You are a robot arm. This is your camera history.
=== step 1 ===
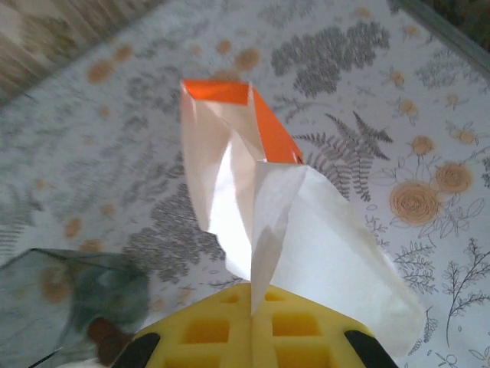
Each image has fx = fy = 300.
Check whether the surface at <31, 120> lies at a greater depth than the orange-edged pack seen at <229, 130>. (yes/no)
Yes
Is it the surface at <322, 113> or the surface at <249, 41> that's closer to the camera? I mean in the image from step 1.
The surface at <322, 113>
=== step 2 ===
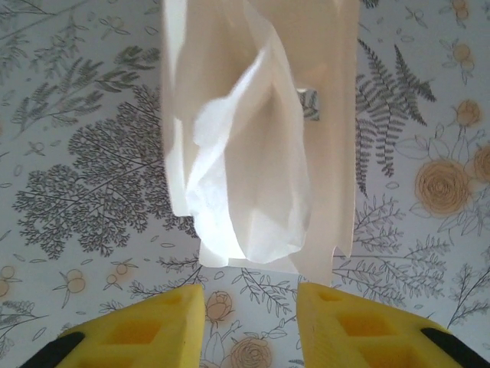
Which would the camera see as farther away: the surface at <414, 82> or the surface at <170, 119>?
The surface at <414, 82>
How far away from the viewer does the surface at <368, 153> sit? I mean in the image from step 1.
28.8 cm
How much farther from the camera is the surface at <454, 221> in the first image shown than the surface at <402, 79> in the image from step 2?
4.3 cm
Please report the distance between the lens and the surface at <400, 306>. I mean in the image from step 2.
20.2 cm
